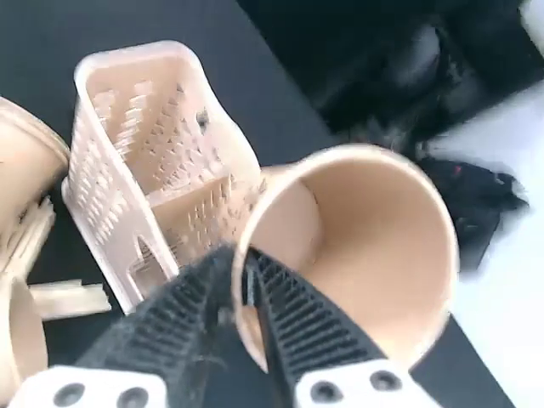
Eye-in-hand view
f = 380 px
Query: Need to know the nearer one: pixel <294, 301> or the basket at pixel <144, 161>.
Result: Of the two, pixel <294, 301> and the basket at pixel <144, 161>, the one nearest the camera is pixel <294, 301>.
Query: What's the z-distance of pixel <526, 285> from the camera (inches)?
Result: From the viewpoint of this photo, pixel <526, 285> is 30.1 in away.
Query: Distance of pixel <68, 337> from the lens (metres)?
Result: From the lens, pixel <68, 337> is about 0.287 m away.
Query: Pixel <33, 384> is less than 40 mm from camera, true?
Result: No.
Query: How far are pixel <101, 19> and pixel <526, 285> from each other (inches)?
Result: In the real scene, pixel <101, 19> and pixel <526, 285> are separated by 33.5 in, point to point.
